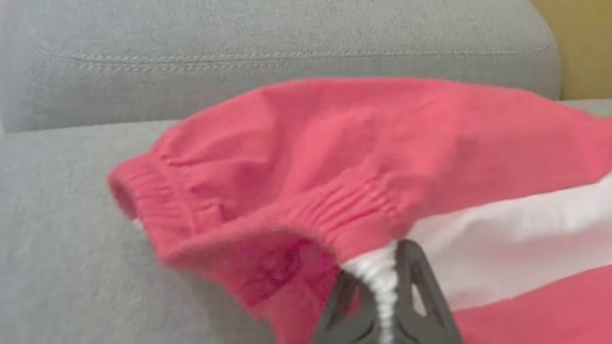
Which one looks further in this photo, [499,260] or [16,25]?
[16,25]

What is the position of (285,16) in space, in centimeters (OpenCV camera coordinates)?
(-1.6, -13.5, 44.2)

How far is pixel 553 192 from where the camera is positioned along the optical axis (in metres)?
0.151

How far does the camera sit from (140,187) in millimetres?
179

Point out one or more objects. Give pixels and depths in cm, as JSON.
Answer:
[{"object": "red cotton garment", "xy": [541, 249], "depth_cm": 13.5}]

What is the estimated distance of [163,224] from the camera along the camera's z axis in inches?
6.59

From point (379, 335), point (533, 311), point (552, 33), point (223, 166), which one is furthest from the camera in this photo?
point (552, 33)

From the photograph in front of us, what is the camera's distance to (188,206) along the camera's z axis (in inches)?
6.90

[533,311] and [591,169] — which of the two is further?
[591,169]

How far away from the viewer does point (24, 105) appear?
1.369 feet

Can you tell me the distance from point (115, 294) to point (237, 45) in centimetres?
26.6

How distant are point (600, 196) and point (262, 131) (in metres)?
0.132

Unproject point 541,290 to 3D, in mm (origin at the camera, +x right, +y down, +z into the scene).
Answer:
(70, 35, 133)

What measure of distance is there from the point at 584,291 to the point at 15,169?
10.56 inches

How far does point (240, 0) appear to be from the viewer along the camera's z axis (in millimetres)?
442

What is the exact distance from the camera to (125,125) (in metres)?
0.320

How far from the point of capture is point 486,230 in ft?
0.440

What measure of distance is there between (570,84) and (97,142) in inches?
21.33
